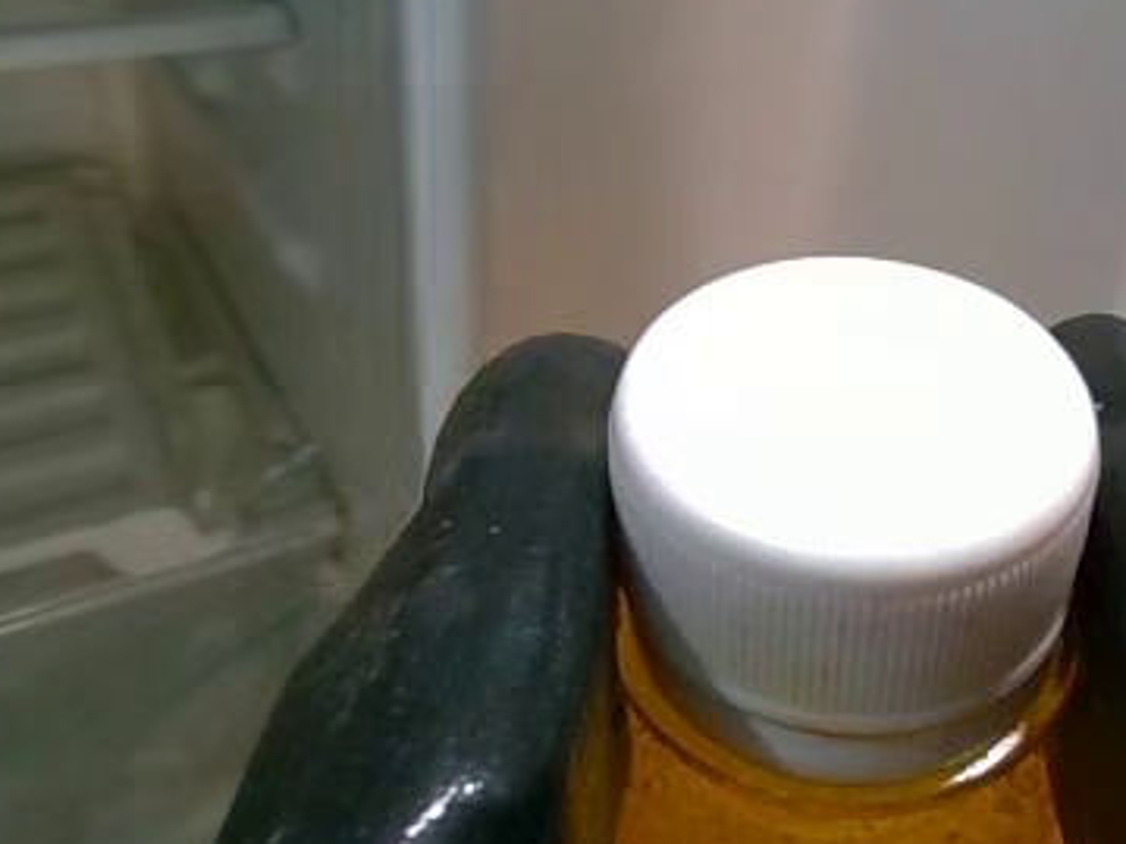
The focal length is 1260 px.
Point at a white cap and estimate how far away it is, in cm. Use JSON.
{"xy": [857, 443], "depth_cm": 6.9}
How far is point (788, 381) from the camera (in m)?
0.072
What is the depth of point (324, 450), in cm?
42.4
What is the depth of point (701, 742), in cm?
7.2
